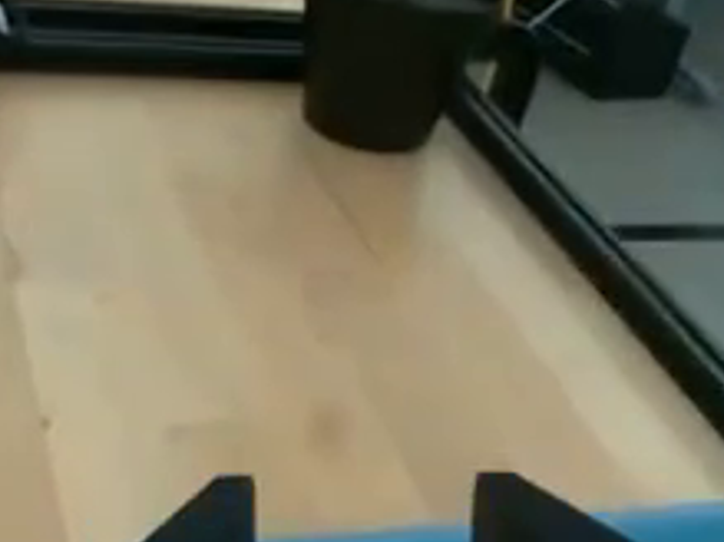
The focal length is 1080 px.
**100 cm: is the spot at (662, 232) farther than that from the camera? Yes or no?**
yes

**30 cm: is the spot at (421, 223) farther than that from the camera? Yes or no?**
yes

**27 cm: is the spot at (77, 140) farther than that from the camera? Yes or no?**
yes

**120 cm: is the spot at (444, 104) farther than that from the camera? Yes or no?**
no

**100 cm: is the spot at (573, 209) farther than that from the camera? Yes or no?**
no

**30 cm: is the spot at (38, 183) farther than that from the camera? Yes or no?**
yes

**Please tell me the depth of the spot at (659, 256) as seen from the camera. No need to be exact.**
245 cm

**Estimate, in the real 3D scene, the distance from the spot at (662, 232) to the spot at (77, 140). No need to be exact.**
215 cm

